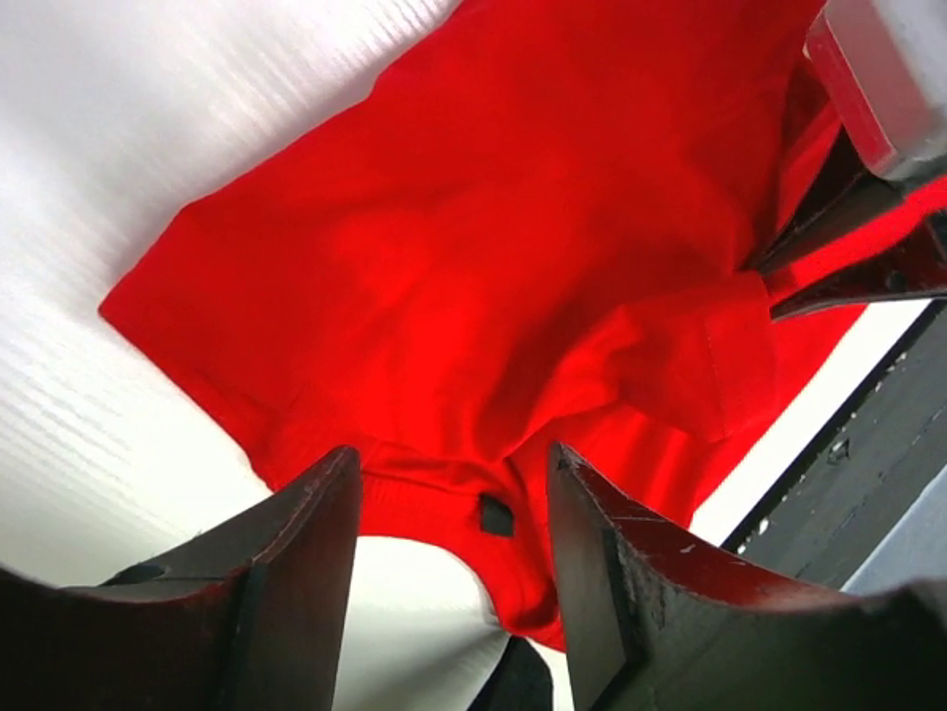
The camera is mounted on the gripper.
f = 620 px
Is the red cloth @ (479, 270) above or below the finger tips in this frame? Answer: above
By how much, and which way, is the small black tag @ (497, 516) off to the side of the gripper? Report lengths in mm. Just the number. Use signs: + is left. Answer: -19
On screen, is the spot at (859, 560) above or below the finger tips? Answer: below
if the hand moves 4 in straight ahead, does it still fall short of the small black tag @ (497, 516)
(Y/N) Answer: N
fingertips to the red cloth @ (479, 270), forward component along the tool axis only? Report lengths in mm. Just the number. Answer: 93
